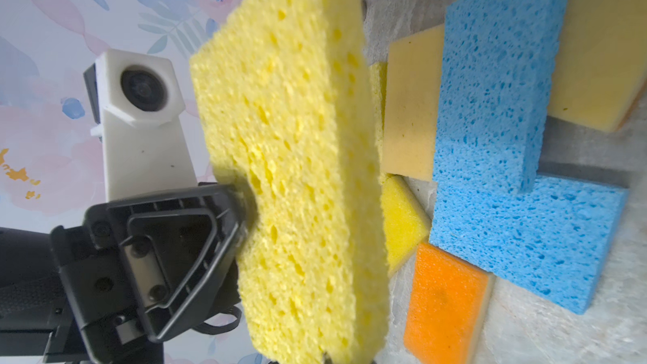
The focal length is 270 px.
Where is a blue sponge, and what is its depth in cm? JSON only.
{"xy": [504, 21], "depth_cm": 16.4}
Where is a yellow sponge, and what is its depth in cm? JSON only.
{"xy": [407, 221], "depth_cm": 27.4}
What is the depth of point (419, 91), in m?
0.24
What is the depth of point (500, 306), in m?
0.22
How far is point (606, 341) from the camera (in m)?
0.17
